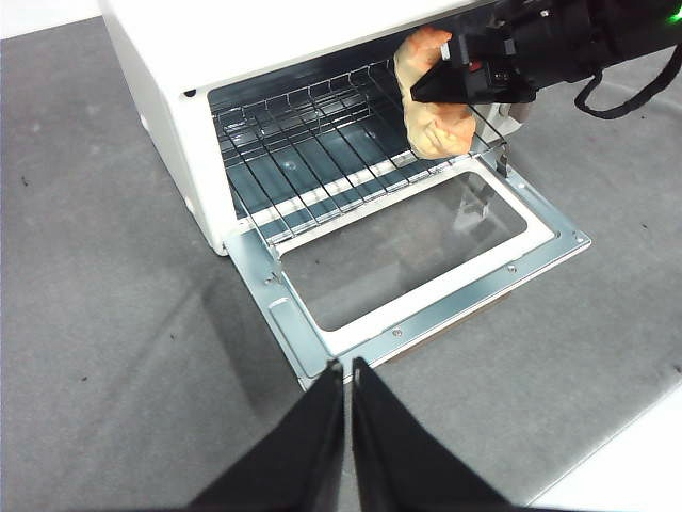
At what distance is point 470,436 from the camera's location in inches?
14.77

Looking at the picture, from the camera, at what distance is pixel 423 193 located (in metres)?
0.51

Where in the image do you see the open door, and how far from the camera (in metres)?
(426, 309), 0.386 metres

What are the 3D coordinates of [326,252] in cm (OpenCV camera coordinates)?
(-2.2, -0.4, 46.7)

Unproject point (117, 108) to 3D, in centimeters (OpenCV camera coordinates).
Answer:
(-27.1, -17.4, 56.9)

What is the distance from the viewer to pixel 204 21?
31.8cm

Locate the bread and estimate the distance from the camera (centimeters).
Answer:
(432,118), 40.2 centimeters

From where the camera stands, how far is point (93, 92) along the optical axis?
0.58 m

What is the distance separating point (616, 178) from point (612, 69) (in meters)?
0.21

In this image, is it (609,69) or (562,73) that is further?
(609,69)

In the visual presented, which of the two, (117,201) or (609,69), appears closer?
(117,201)

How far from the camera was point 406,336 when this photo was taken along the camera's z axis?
37.2cm

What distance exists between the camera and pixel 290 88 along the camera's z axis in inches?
20.49

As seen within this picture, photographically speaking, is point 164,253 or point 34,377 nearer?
point 34,377

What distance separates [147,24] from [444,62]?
209 millimetres

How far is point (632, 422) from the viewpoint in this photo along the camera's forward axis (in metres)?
0.39

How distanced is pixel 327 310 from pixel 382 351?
0.08 metres

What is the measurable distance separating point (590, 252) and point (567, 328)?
0.09 m

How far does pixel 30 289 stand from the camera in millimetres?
432
